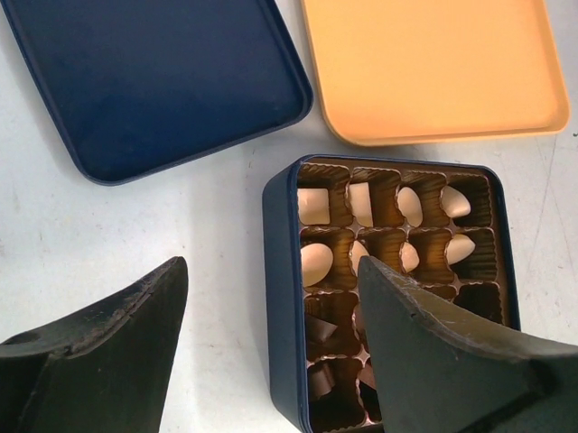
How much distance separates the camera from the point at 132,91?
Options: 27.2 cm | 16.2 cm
27.2 cm

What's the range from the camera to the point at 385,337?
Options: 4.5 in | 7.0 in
4.5 in

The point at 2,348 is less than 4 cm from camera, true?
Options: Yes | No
No

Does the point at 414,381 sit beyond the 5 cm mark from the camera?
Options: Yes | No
Yes

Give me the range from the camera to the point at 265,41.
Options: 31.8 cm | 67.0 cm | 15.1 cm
31.8 cm

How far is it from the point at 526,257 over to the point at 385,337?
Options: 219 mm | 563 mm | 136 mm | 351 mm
351 mm

